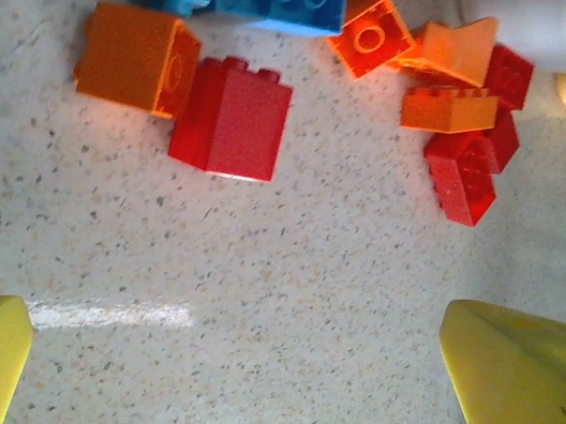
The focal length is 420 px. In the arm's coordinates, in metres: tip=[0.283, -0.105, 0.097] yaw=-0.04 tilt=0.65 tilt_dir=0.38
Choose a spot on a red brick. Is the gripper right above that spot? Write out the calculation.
Red brick: pixel (231, 119)
Going straight down, the gripper lands at: (107, 213)
Gap right in the image ≈ 0.037 m
Gap up in the image ≈ 0.037 m
Image right, in the arm's axes = (cos(yaw), sin(yaw)) = (cos(-0.04), sin(-0.04)) = (0.999, -0.040)
Image up, in the arm's axes = (-sin(yaw), cos(yaw)) = (0.040, 0.999)
Move = gap right * image right + gap up * image up = 0.037 * (0.999, -0.040) + 0.037 * (0.040, 0.999) = (0.038, 0.035) m
New position = tip + move = (0.283, -0.105) + (0.038, 0.035) = (0.321, -0.070) m
Length of the move = sqrt(0.038^2 + 0.035^2) = 0.052 m
Lined up (within 0.02 m)? 0.052 >= 0.02, so no
